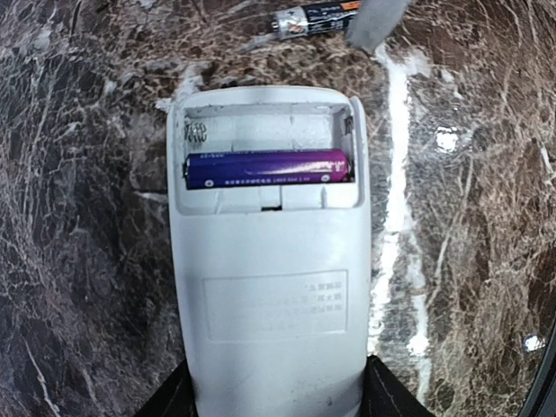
quick q: the surface at <208, 360> under 14 cm from the cam?
yes
quick q: the surface at <198, 14> under 20 cm from the cam?
yes
quick q: the surface at <49, 231> under 5 cm from the cam?
no
quick q: the surface at <512, 325> under 22 cm from the cam?
yes
quick q: the surface at <37, 22> under 6 cm from the cam?
no
